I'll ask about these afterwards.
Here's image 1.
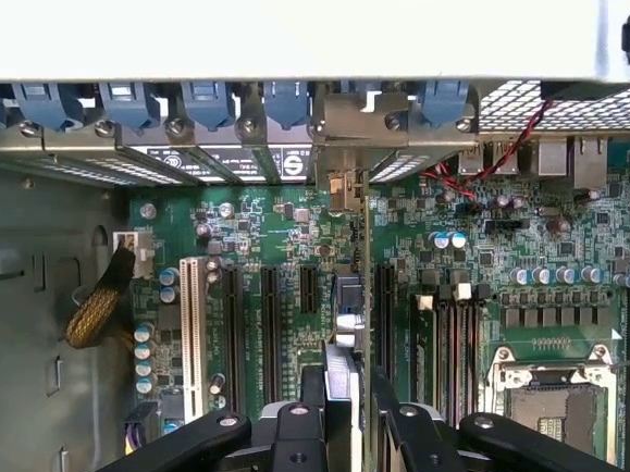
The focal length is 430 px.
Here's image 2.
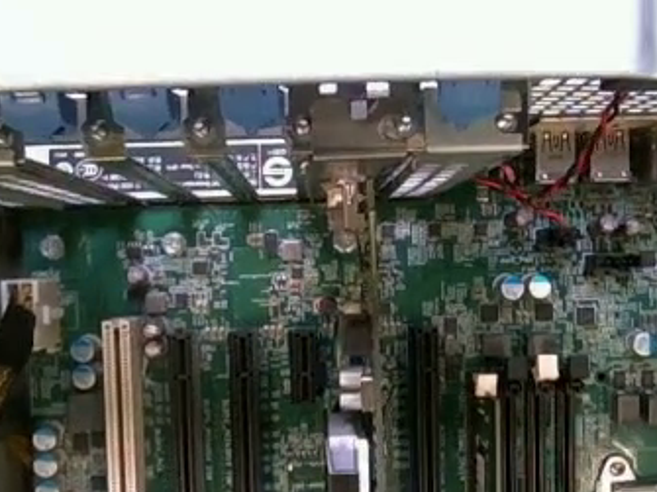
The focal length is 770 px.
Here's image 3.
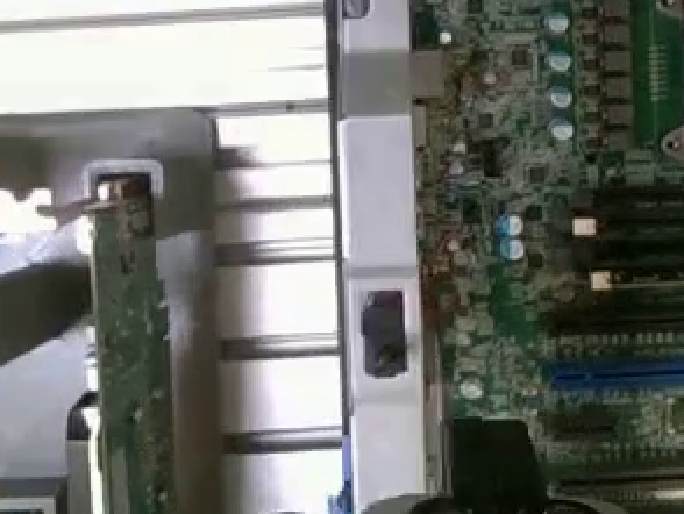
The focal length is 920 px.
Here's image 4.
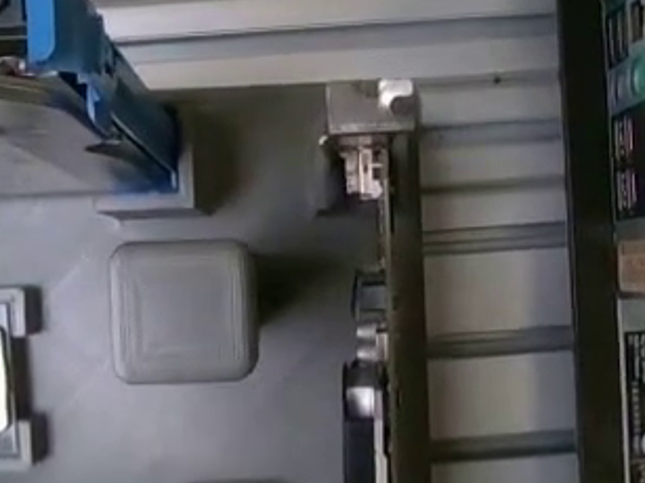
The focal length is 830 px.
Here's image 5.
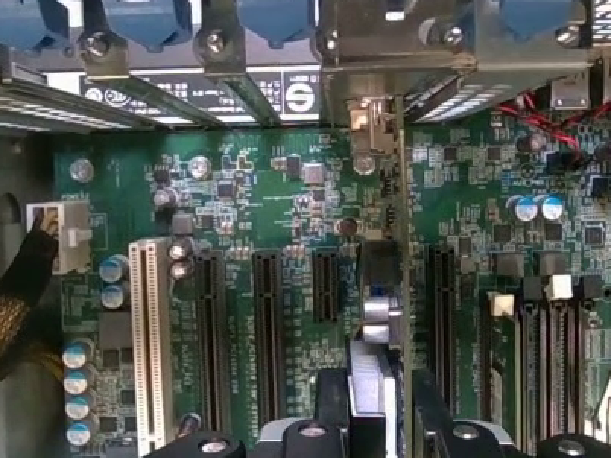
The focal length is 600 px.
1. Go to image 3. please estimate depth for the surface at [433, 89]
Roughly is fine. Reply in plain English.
The camera is separated from the surface at [433, 89] by 32 centimeters.
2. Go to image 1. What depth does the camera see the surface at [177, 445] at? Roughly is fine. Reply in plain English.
The scene depth at the surface at [177, 445] is 9 centimeters.
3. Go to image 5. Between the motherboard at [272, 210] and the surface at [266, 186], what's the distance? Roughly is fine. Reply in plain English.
The segment joining the motherboard at [272, 210] and the surface at [266, 186] has a length of 1 centimeter.
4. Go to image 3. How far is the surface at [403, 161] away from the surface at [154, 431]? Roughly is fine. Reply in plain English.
Straight-line distance, the surface at [403, 161] to the surface at [154, 431]: 19 centimeters.
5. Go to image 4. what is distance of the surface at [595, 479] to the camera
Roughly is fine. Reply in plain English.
From where the picture was taken, the surface at [595, 479] is about 29 centimeters away.
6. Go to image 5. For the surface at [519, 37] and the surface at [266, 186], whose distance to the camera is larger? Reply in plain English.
Of the surface at [519, 37] and the surface at [266, 186], the one with the larger depth is the surface at [266, 186].
